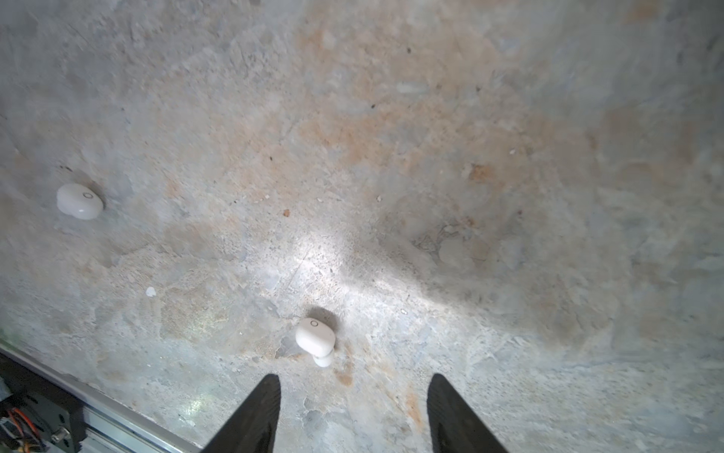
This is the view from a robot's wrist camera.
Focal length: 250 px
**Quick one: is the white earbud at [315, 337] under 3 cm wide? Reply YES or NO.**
YES.

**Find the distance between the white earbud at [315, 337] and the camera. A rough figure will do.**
14 cm.

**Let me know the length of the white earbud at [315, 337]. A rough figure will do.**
3 cm.

